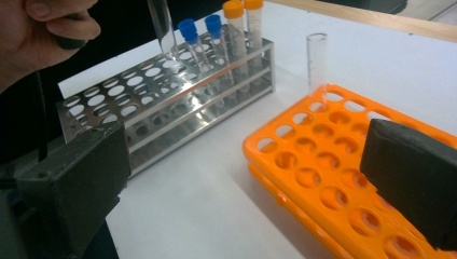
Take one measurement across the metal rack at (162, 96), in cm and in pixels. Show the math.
True span ≈ 11.5 cm
Edge pixels: (152, 58), (192, 138)
Span in the image = √((192 − 152)² + (138 − 58)²) = 89 px
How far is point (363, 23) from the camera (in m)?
0.459
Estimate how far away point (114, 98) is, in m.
0.252
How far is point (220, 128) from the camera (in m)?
0.295
